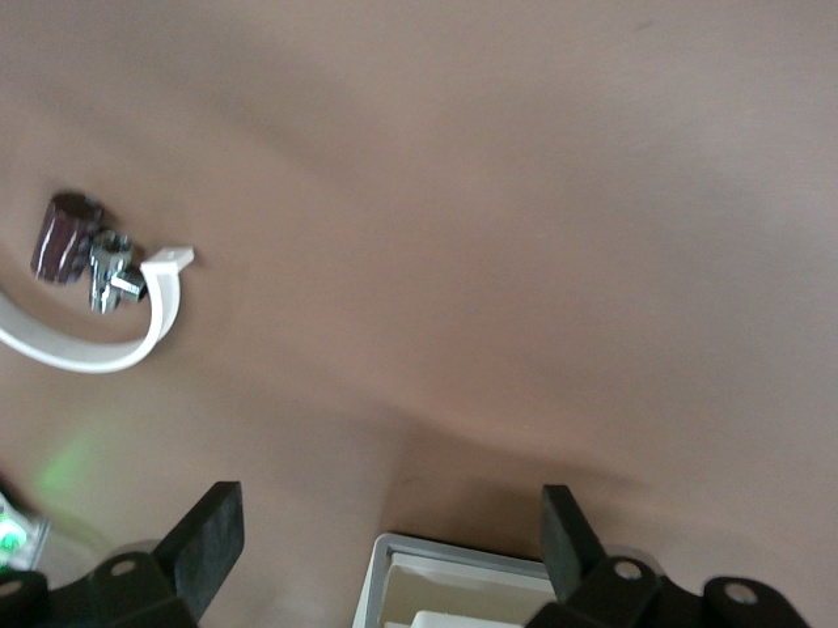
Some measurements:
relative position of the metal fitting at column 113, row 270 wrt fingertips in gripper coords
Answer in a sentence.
Move the gripper 20.3 centimeters to the left, 8.0 centimeters up and 19.0 centimeters forward.

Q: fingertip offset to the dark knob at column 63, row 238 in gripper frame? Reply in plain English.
22.3 centimeters to the left, 10.0 centimeters up and 17.0 centimeters forward in the gripper frame.

